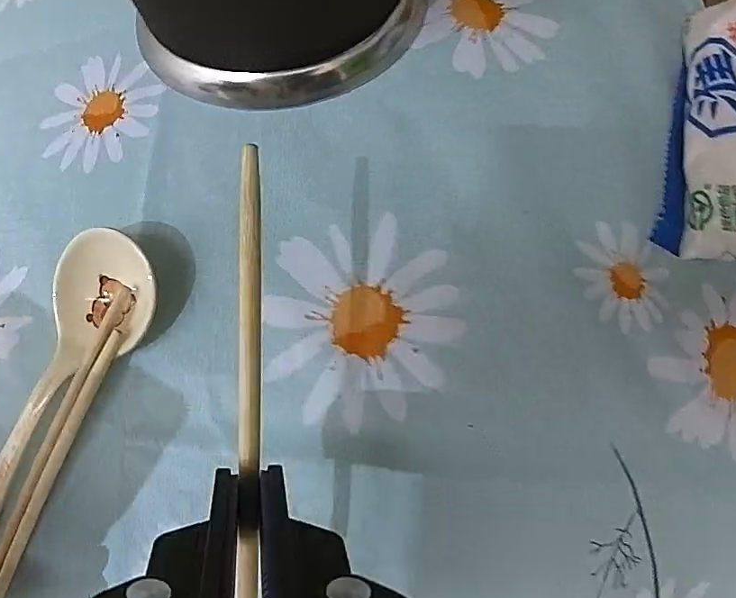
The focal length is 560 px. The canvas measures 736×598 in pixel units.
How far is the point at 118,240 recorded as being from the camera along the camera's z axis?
0.161 metres

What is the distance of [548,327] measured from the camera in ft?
0.566

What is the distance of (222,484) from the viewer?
108 mm

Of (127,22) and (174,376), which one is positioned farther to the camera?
(127,22)

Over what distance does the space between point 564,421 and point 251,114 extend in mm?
149

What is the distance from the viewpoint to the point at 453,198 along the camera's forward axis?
0.182 meters

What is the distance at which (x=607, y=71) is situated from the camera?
192mm

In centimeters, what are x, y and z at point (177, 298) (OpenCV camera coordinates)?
(-6.3, -0.1, 17.7)

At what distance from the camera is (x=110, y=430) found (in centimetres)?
16.8

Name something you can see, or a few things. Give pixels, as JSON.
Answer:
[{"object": "single chopstick", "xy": [247, 292]}]

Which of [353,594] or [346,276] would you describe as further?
[346,276]

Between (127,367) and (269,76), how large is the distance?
0.114 meters

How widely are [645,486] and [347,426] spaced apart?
0.341 ft

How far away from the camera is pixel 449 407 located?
6.62 inches

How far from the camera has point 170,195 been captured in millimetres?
185

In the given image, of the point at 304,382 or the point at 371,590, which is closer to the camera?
the point at 371,590

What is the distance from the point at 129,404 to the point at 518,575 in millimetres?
141

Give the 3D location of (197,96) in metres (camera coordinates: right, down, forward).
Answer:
(-0.061, -0.078, 0.192)
